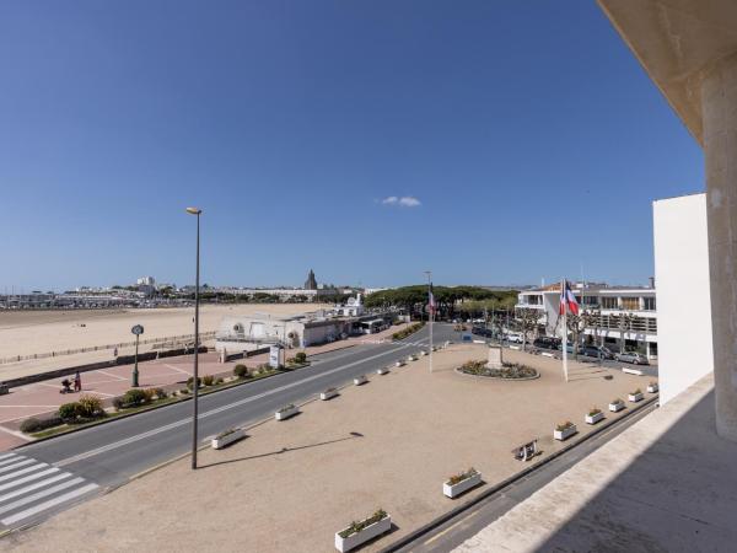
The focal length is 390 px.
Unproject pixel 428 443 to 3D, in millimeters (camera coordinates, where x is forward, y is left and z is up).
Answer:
(18172, -2750, -7683)

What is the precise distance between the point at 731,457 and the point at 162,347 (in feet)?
191

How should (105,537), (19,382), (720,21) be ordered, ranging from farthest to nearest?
(19,382) > (105,537) > (720,21)

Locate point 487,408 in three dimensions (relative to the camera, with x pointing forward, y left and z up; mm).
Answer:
(23688, -7133, -7946)

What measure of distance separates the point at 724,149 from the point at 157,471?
19917 mm

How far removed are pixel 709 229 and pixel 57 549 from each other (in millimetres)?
16991

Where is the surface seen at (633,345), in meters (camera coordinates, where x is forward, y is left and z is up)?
(47.00, -31.60, -8.29)

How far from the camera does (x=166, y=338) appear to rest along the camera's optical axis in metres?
62.8

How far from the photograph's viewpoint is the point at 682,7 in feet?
16.2

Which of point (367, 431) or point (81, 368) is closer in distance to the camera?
point (367, 431)

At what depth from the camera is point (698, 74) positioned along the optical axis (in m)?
6.32

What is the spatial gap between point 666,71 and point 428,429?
1763cm

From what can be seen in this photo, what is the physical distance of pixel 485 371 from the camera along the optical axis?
3291 cm

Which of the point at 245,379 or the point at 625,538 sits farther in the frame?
the point at 245,379

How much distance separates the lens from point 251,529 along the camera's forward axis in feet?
38.4

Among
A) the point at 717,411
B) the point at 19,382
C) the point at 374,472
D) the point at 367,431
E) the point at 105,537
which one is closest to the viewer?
the point at 717,411

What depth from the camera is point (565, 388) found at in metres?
28.6

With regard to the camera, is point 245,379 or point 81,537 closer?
point 81,537

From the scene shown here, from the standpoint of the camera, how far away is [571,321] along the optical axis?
148ft

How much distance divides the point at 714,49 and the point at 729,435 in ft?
18.5

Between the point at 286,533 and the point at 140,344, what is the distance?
56.1m

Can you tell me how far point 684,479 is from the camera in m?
4.61

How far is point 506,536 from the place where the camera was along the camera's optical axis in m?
3.54
